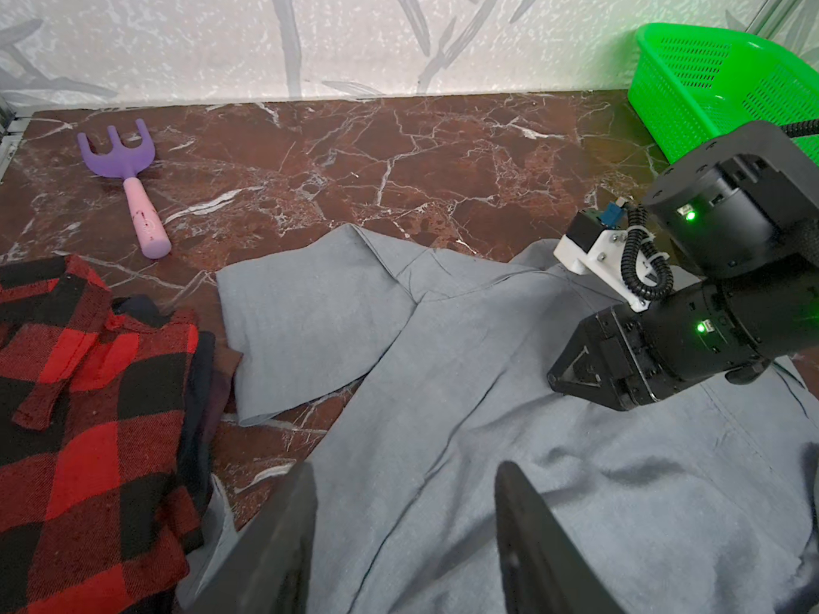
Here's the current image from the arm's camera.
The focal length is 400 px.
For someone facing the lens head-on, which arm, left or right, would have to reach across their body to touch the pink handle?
left
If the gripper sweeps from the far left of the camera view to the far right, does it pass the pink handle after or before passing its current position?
before
